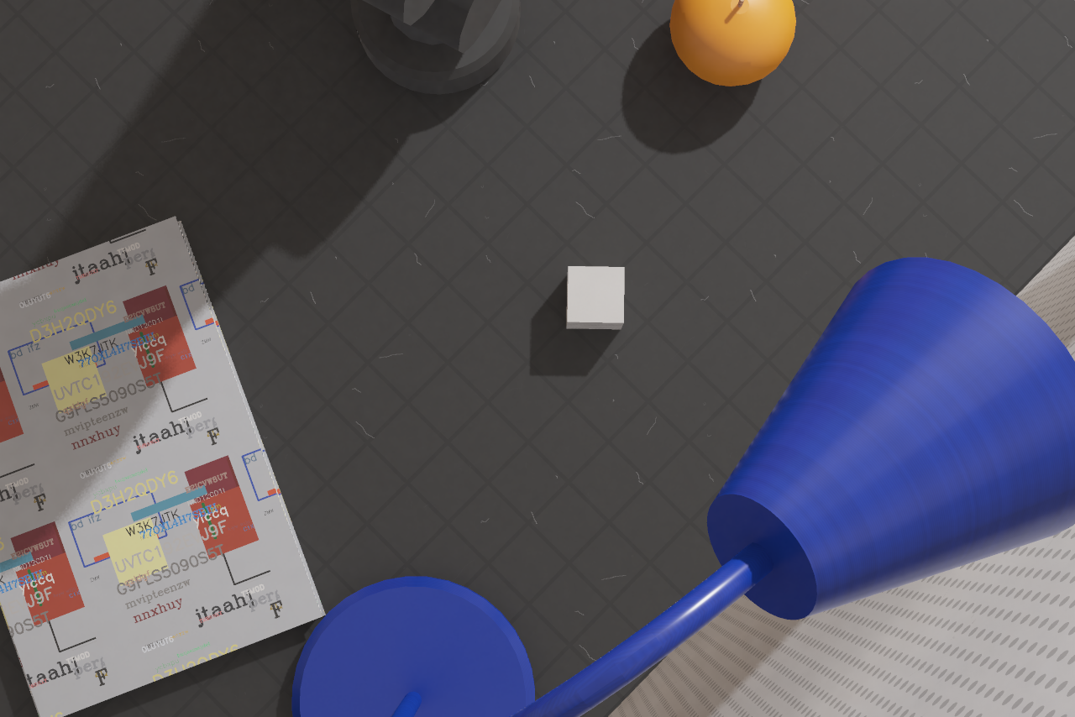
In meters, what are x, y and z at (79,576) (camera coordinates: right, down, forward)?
(-0.247, 0.118, 0.863)

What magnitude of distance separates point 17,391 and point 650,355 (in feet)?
1.141

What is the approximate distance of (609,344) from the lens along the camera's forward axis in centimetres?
88.9

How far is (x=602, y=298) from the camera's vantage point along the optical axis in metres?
0.861

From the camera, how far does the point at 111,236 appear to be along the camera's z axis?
35.26 inches

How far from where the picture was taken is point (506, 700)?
0.853 m

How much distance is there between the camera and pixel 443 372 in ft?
2.913

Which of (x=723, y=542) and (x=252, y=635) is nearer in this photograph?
(x=723, y=542)

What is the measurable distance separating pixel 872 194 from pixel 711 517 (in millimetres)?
491

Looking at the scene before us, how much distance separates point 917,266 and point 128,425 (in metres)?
0.530

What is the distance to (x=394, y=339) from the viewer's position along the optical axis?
89.0 centimetres

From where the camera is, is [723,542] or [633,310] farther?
[633,310]

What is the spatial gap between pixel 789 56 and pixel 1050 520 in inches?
19.66

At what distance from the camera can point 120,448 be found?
87.0 cm

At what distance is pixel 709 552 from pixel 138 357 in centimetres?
33.0

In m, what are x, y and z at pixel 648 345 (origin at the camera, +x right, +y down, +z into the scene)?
(0.062, -0.007, 0.889)

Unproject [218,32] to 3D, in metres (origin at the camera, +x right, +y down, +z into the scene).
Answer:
(-0.181, -0.185, 0.907)

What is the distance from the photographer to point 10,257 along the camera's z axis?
0.894 meters

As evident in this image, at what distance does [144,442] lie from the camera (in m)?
0.870

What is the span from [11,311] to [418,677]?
299 mm
